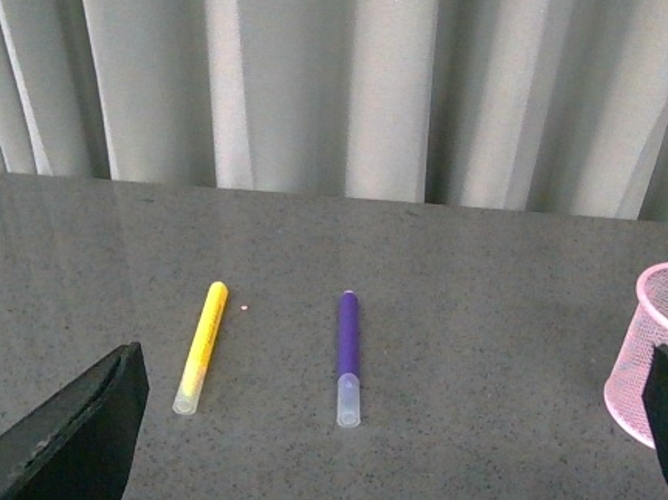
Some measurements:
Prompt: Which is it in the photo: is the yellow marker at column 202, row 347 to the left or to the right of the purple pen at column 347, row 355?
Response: Left.

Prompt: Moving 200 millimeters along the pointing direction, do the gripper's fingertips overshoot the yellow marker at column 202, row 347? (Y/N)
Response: N.

